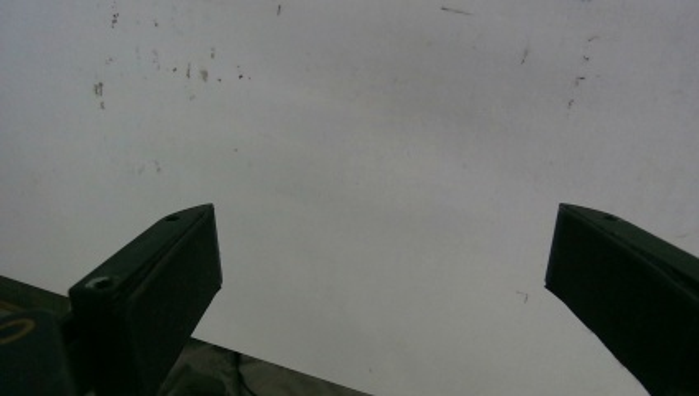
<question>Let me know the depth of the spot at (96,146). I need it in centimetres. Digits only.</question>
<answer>23.3</answer>
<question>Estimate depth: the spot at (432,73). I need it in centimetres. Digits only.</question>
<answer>18.1</answer>
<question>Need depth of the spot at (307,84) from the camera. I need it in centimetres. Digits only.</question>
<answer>19.5</answer>
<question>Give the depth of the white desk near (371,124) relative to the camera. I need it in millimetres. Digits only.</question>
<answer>194</answer>
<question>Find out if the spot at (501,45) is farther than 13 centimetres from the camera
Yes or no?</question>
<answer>Yes</answer>
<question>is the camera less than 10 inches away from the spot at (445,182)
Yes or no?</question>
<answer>Yes</answer>
